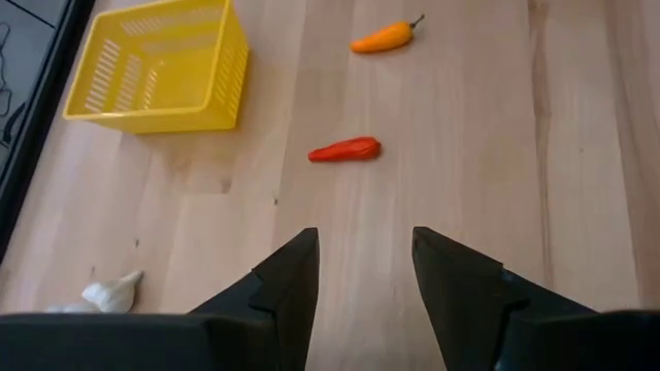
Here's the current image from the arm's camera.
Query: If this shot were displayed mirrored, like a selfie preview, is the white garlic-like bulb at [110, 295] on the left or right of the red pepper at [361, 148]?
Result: Right.
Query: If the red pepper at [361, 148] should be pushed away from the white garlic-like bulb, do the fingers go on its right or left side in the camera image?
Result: Left.
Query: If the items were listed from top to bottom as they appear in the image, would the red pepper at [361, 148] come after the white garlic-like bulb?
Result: No.
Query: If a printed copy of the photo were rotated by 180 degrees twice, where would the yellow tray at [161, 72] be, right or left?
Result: Left.
